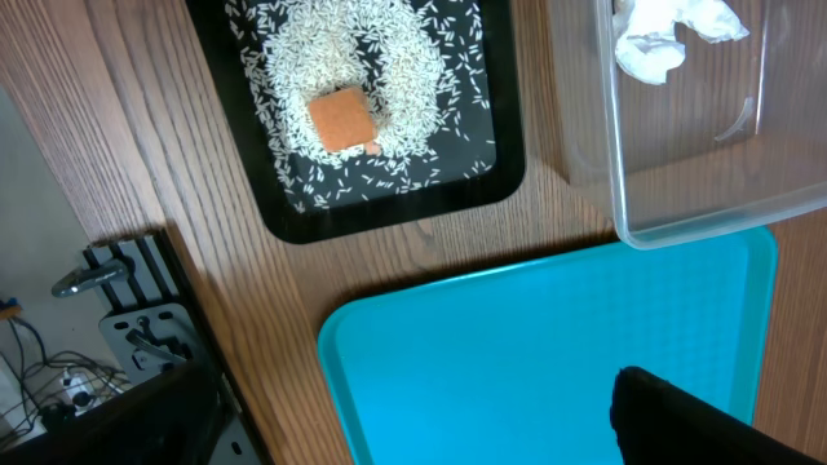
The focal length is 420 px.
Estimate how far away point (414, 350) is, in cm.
38.4
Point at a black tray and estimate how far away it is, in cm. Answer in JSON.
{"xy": [303, 227], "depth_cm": 32.3}
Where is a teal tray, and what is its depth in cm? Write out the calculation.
Location: (474, 359)
Edge pixels: (337, 409), (766, 323)
Size in the image = sqrt((766 - 337)**2 + (409 - 323)**2) = 438 px
Physical size ~ 41.6 cm
Depth = focal length * physical size / size in the image = 420 * 41.6 / 438 = 39.9 cm
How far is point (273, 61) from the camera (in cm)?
28.5
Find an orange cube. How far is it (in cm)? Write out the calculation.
Location: (340, 115)
Edge pixels: (334, 94), (351, 146)
Size in the image = sqrt((351 - 334)**2 + (146 - 94)**2) = 55 px
Physical size ~ 3.6 cm
Depth = focal length * physical size / size in the image = 420 * 3.6 / 55 = 27.5 cm
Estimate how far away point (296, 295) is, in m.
0.355
